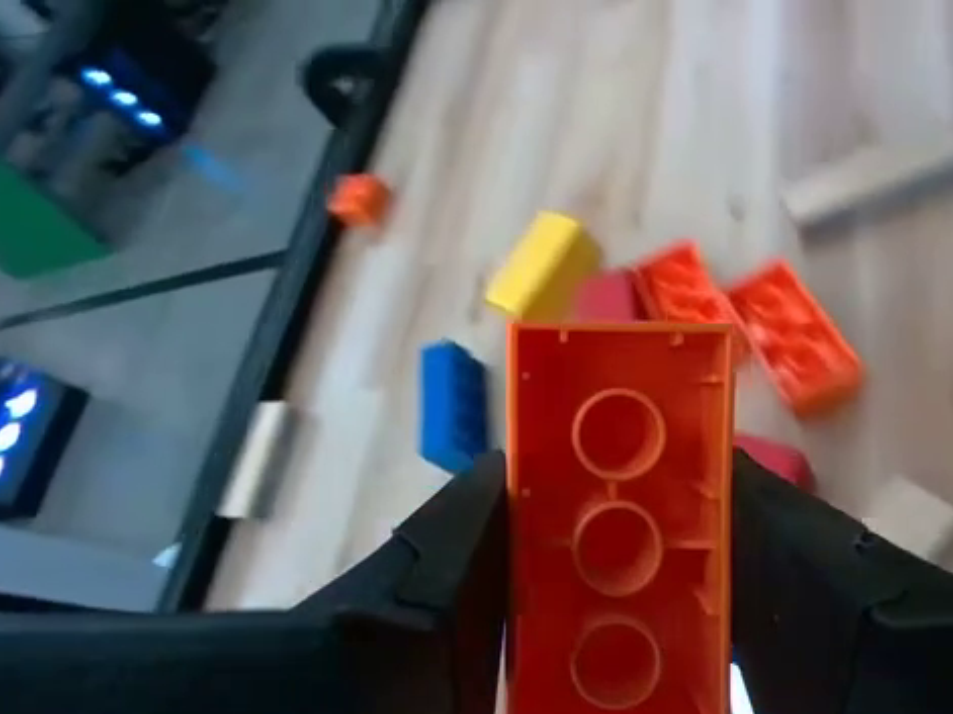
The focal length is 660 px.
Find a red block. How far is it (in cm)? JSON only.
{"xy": [608, 296], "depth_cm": 32.0}
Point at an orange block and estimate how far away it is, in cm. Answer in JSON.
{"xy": [616, 385], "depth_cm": 9.1}
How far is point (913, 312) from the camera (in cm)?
27.7
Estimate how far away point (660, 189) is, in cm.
37.7
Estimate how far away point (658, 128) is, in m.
0.402
